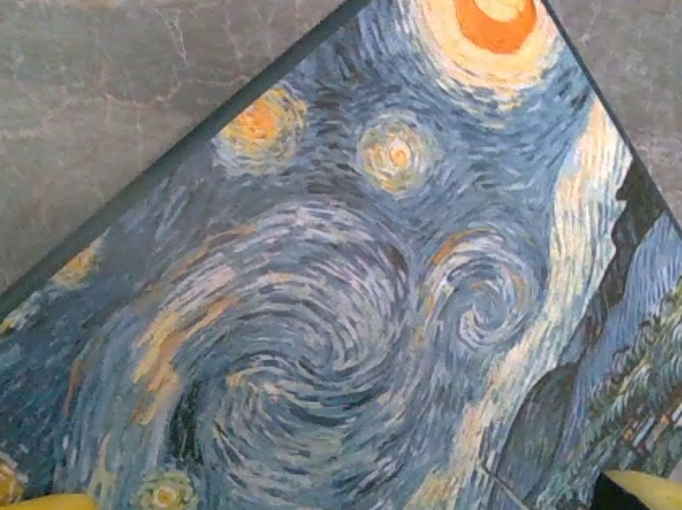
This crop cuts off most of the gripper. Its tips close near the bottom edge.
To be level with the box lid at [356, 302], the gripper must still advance 3 centimeters.
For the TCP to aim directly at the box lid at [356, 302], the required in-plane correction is 0 centimeters to the right and 2 centimeters up.
